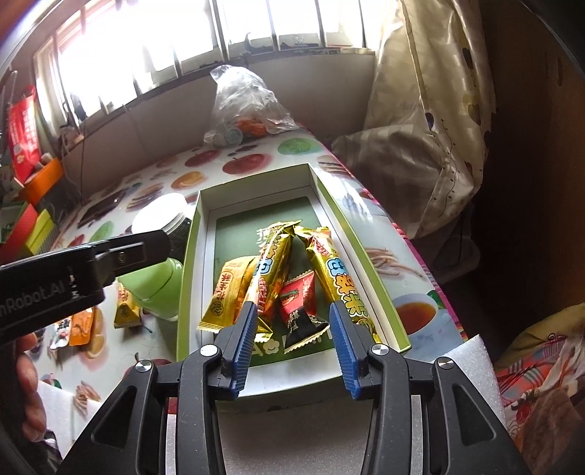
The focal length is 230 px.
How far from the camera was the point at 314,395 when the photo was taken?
4.87 inches

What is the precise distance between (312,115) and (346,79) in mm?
165

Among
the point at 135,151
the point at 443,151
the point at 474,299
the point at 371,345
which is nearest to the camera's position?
the point at 371,345

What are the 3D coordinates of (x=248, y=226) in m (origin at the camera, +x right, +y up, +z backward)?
(-0.050, 0.026, -0.257)

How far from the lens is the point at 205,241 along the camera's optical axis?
0.248 m

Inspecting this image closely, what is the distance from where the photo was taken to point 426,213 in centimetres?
45.5

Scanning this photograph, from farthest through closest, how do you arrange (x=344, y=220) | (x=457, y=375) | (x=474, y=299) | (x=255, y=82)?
1. (x=474, y=299)
2. (x=255, y=82)
3. (x=344, y=220)
4. (x=457, y=375)

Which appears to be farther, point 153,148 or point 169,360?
point 153,148

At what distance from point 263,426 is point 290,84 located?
0.706 metres

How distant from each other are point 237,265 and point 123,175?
0.666 metres

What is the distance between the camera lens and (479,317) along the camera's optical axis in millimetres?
537

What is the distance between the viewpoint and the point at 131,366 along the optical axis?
0.153 metres

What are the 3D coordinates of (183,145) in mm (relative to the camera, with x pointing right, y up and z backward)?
(-322, 307, -563)

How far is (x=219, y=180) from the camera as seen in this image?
1.195 ft

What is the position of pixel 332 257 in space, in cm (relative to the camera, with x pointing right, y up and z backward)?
(3.2, -0.7, -17.8)

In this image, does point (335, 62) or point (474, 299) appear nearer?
point (335, 62)

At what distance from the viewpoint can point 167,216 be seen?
0.200 meters

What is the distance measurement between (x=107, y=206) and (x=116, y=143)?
10.70 inches

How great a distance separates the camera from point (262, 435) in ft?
0.358

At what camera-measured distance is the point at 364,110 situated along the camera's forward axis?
0.586 m

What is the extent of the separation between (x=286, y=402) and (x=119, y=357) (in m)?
0.177

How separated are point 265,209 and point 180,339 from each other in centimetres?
18.5

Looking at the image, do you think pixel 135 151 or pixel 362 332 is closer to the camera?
pixel 362 332
